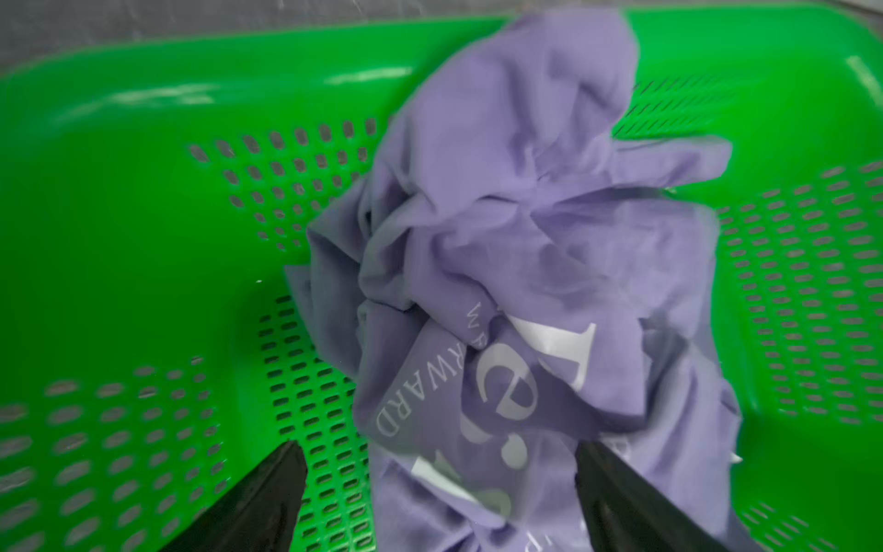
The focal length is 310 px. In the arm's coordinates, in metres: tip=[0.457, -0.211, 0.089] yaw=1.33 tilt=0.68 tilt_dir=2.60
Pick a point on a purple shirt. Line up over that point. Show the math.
Purple shirt: at (525, 240)
Spot straight below the gripper: (427, 437)
Error right in the picture ≈ 0.042 m
Error up in the picture ≈ 0.072 m
Picture right, in the arm's axes = (cos(yaw), sin(yaw)) = (cos(1.33), sin(1.33)) = (0.238, 0.971)
Picture up, in the arm's axes = (-sin(yaw), cos(yaw)) = (-0.971, 0.238)
Move = error right * picture right + error up * picture up = 0.042 * (0.238, 0.971) + 0.072 * (-0.971, 0.238) = (-0.060, 0.058) m
New position = tip + move = (0.457, -0.211) + (-0.060, 0.058) = (0.397, -0.153) m
Length of the move = sqrt((-0.060)^2 + 0.058^2) = 0.083 m
Lined up before moving (within 0.02 m)? 0.083 >= 0.02, so no
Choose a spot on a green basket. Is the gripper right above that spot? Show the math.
Green basket: at (143, 240)
Spot straight below the gripper: (427, 437)
Error right in the picture ≈ -0.094 m
Error up in the picture ≈ 0.062 m
Picture right, in the arm's axes = (cos(yaw), sin(yaw)) = (cos(1.33), sin(1.33)) = (0.238, 0.971)
Picture up, in the arm's axes = (-sin(yaw), cos(yaw)) = (-0.971, 0.238)
Move = error right * picture right + error up * picture up = -0.094 * (0.238, 0.971) + 0.062 * (-0.971, 0.238) = (-0.083, -0.077) m
New position = tip + move = (0.457, -0.211) + (-0.083, -0.077) = (0.374, -0.288) m
Length of the move = sqrt((-0.083)^2 + (-0.077)^2) = 0.113 m
Lined up (within 0.02 m)? 0.113 >= 0.02, so no
